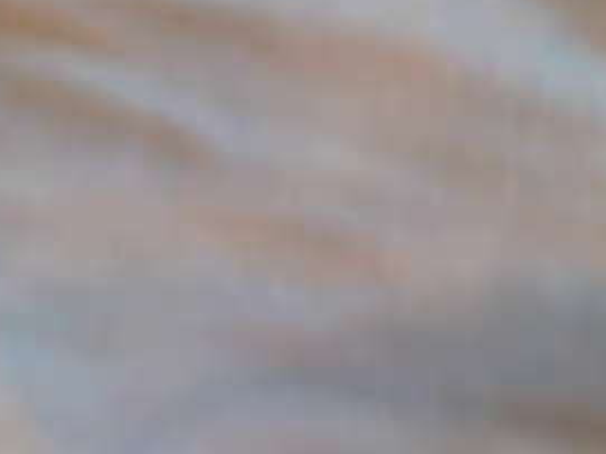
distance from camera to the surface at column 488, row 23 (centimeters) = 23
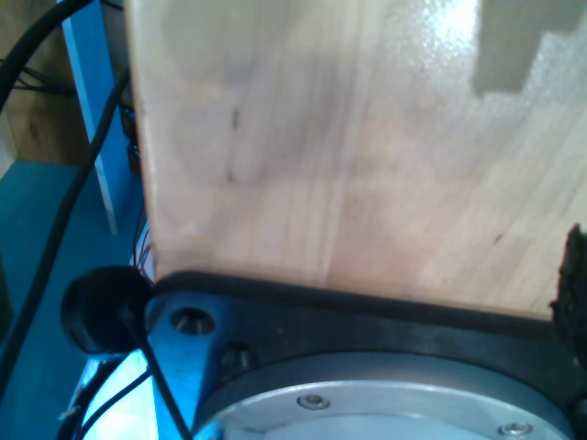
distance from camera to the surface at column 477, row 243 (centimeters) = 12
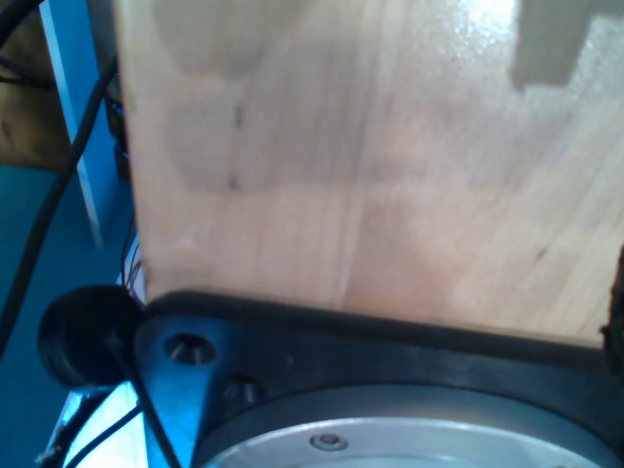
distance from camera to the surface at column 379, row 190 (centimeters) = 11
